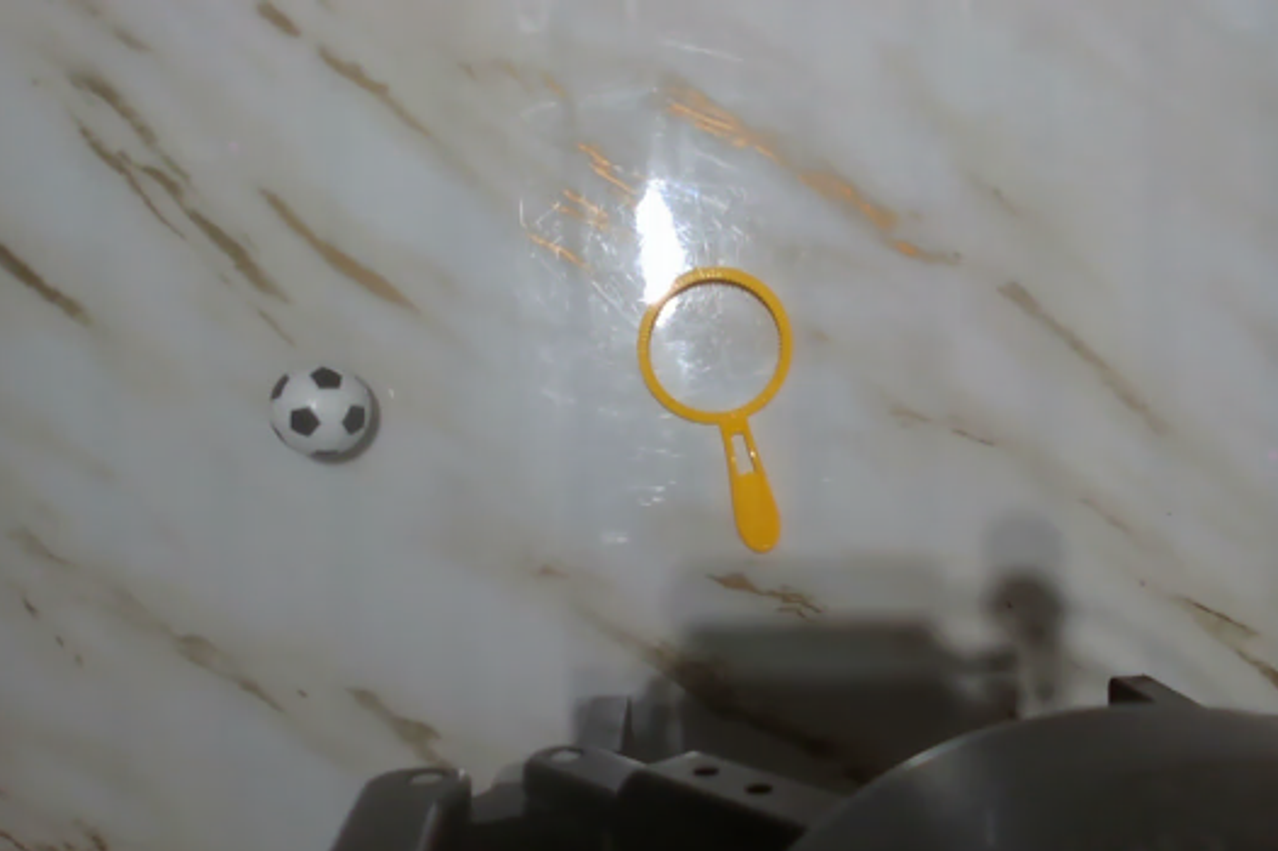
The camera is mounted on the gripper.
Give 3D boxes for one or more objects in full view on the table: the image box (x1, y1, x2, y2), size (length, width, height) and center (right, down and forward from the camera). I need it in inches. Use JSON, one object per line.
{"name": "small soccer ball", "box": [270, 367, 374, 460], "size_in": [1.3, 1.3, 1.3], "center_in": [-4.5, -0.2, 16.3]}

